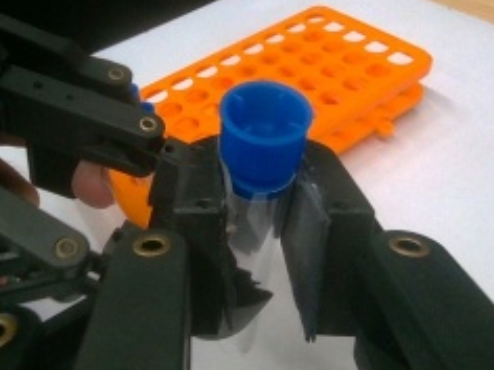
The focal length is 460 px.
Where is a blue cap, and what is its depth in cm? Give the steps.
Position in the image: (266, 109)
Opposite edges: (265, 82), (265, 193)
Apparent size = 193 - 82 = 111 px
Physical size ≈ 1.8 cm
Depth = focal length * physical size / apparent size = 460 * 1.8 / 111 = 7.5 cm
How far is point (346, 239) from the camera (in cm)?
7.2
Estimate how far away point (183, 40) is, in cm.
48.7
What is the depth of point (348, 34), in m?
0.37
